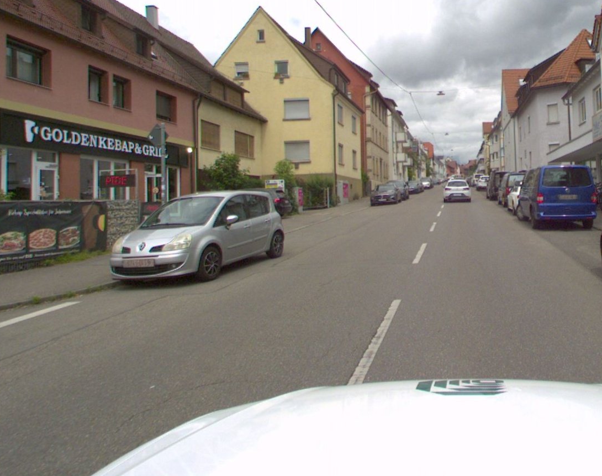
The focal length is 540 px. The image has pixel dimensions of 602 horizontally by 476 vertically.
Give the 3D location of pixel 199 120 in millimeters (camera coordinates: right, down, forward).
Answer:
(-4902, -6088, 30030)

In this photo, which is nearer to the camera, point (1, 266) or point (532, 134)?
point (1, 266)

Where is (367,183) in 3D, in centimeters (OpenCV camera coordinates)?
(626, -478, 4878)

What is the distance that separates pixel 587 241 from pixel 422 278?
6058 millimetres

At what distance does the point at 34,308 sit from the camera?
9.49 meters

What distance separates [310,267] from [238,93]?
2633 centimetres

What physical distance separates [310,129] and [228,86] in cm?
658

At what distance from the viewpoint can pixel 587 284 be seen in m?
6.79

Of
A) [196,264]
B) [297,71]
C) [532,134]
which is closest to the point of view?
[196,264]

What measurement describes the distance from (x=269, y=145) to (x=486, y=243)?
27813mm

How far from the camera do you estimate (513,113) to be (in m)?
54.2

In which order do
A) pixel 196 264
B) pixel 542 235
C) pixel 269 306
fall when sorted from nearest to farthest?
pixel 269 306, pixel 196 264, pixel 542 235

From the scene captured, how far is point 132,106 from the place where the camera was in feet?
79.6

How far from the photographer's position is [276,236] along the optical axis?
41.3ft

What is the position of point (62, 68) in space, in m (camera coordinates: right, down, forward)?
(-7.61, -5.74, 20.52)

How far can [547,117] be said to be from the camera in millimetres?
36174

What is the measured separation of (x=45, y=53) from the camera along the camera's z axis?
65.7 feet

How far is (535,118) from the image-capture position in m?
38.4

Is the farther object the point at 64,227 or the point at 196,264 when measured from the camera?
the point at 64,227

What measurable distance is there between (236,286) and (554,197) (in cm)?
976

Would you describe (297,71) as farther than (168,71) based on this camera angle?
Yes

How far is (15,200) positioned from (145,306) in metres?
5.76

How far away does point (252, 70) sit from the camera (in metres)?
38.3
